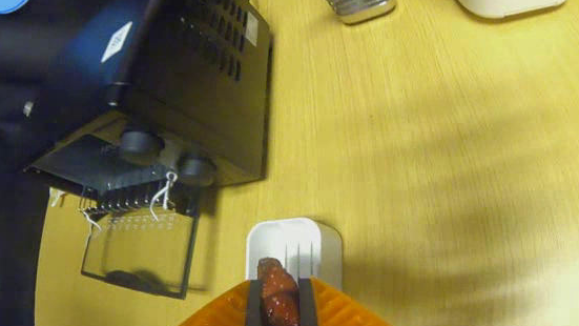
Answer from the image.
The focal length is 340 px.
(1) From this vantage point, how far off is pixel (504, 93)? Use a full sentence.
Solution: Along the camera's viewing axis, pixel (504, 93) is 243 millimeters out.
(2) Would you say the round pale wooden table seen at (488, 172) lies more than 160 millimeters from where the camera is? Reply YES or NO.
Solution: YES
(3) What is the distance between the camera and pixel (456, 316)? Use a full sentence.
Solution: In this image, the depth of pixel (456, 316) is roughly 211 millimeters.
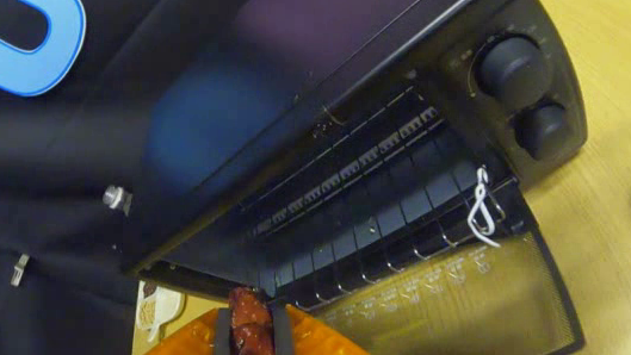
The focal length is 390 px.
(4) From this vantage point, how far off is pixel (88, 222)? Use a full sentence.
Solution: Along the camera's viewing axis, pixel (88, 222) is 901 millimeters out.
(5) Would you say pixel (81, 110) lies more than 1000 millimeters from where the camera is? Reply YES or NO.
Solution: NO
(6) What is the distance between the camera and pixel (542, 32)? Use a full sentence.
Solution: In this image, the depth of pixel (542, 32) is roughly 157 millimeters.
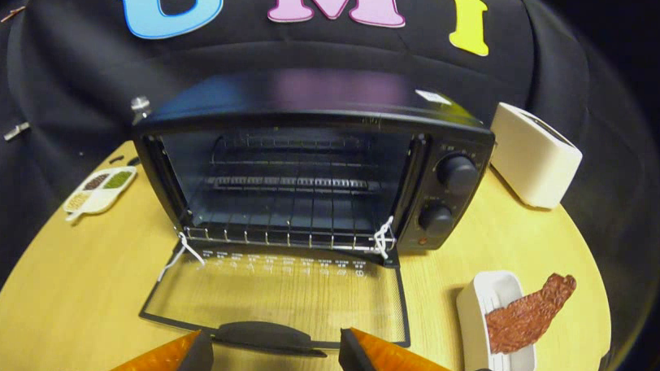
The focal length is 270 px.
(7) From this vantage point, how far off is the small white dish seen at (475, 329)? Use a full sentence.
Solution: Along the camera's viewing axis, the small white dish seen at (475, 329) is 199 millimeters out.
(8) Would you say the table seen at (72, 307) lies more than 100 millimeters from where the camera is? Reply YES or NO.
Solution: YES
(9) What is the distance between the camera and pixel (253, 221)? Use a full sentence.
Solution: In this image, the depth of pixel (253, 221) is roughly 303 millimeters.
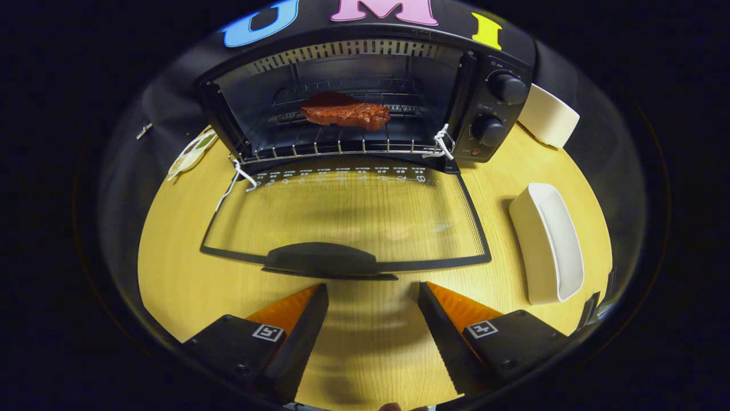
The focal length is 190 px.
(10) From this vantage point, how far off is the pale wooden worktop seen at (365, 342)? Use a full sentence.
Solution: Along the camera's viewing axis, the pale wooden worktop seen at (365, 342) is 126 millimeters out.
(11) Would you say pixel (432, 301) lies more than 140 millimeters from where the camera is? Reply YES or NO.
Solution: NO
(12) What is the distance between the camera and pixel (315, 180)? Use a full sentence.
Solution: In this image, the depth of pixel (315, 180) is roughly 215 millimeters.
